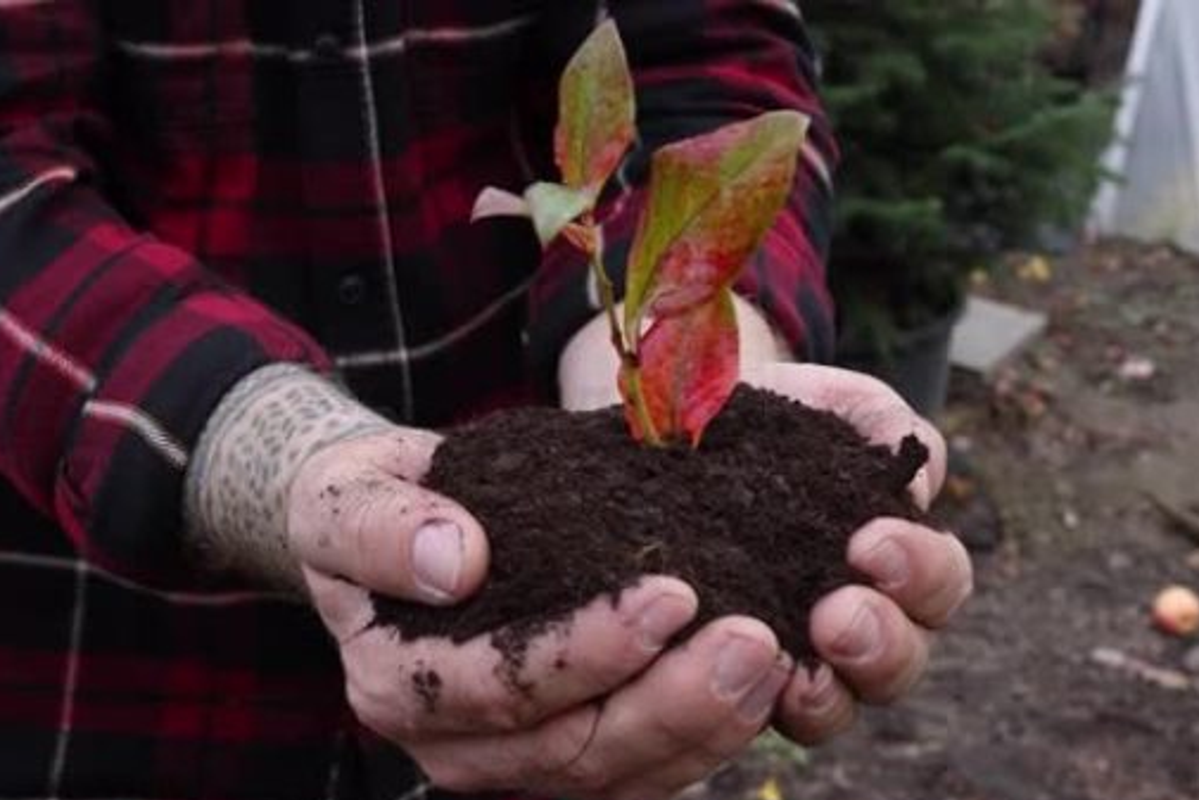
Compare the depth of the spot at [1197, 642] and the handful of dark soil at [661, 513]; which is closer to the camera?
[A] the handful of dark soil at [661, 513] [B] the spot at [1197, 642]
[A] the handful of dark soil at [661, 513]
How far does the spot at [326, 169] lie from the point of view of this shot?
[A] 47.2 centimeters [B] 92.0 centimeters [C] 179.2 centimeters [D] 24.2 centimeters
[B] 92.0 centimeters
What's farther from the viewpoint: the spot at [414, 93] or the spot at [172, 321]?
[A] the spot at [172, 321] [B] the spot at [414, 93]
[B] the spot at [414, 93]
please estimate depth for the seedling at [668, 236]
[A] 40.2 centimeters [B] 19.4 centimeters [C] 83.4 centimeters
[C] 83.4 centimeters
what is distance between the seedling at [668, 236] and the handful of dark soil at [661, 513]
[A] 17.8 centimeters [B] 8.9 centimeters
[B] 8.9 centimeters
